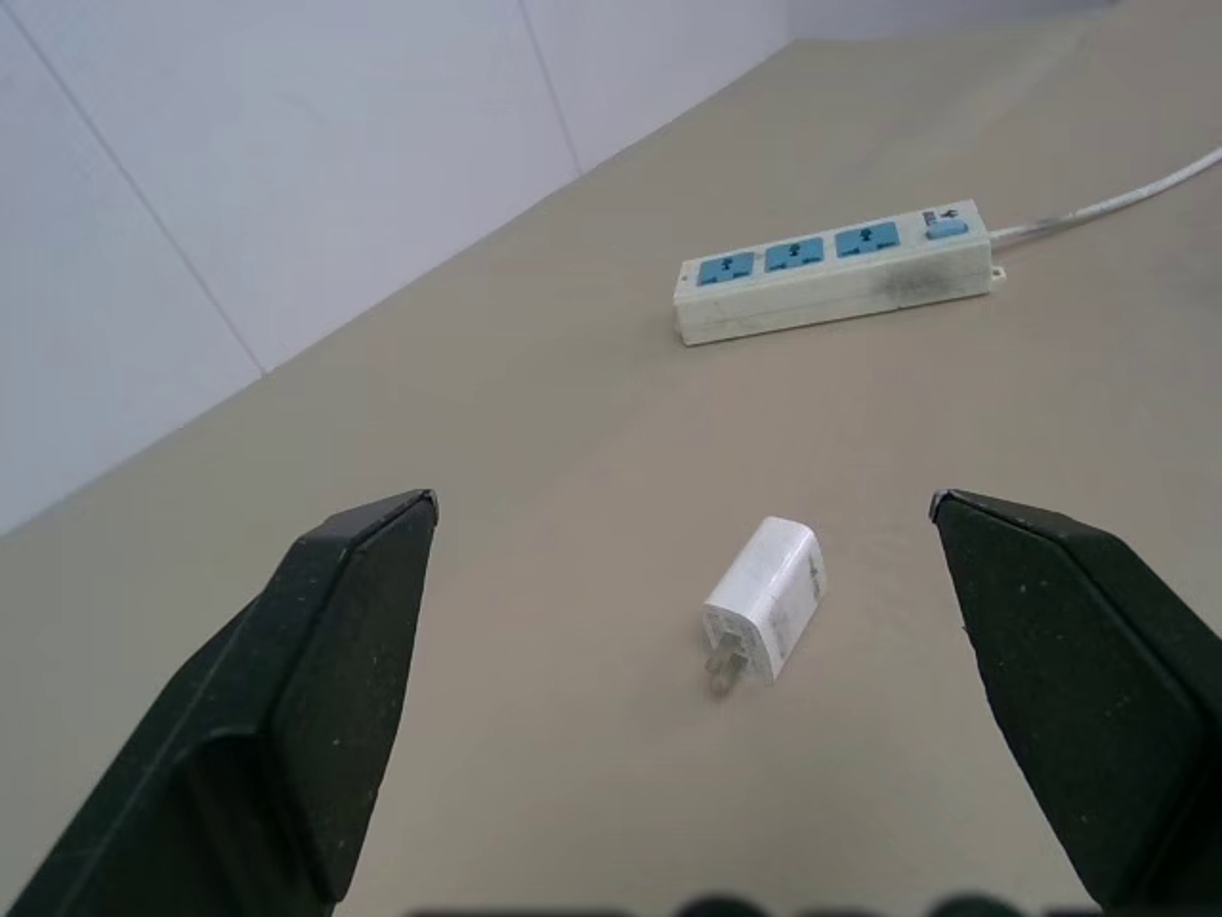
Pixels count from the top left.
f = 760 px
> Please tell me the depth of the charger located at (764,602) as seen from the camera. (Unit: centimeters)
24.3 cm
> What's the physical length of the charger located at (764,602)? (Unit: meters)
0.065 m
